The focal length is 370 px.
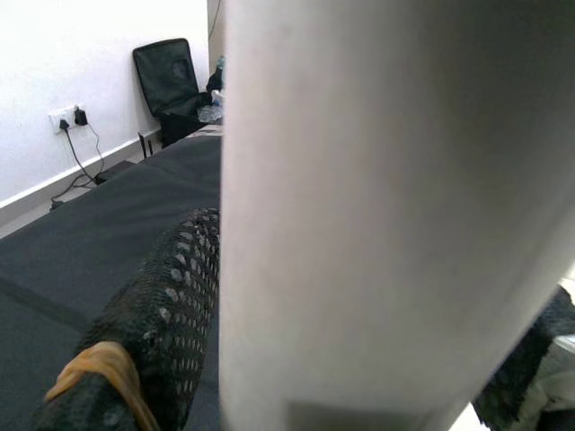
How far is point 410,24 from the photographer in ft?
0.132

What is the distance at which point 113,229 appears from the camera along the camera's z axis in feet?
1.100

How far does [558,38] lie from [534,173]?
0.60 inches

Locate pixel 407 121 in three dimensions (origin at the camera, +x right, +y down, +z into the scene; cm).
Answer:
(1.5, -1.1, 4.4)

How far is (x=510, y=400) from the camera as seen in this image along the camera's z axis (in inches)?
2.52

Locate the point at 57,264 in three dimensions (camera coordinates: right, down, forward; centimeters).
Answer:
(-18.9, 4.3, 29.4)

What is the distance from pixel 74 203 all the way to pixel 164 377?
365 millimetres

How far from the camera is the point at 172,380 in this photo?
62 mm

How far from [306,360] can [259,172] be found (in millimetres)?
31

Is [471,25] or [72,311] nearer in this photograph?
[471,25]

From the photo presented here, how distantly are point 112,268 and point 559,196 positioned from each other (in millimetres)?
310

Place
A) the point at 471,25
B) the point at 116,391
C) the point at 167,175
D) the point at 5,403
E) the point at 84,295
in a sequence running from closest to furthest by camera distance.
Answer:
1. the point at 471,25
2. the point at 116,391
3. the point at 5,403
4. the point at 84,295
5. the point at 167,175

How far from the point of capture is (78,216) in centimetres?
34.6

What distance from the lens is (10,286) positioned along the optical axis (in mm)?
272

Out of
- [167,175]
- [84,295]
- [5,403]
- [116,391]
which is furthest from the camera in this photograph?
[167,175]

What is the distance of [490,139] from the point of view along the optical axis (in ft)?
0.141

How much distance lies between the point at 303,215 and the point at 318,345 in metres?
0.021

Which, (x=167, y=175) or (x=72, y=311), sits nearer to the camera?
(x=72, y=311)

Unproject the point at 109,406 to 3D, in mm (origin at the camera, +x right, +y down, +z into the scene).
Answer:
(-29, 31, 58)

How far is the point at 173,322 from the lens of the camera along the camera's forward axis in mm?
62

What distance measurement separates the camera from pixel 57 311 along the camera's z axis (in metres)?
0.258

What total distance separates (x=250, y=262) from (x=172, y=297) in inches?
0.64
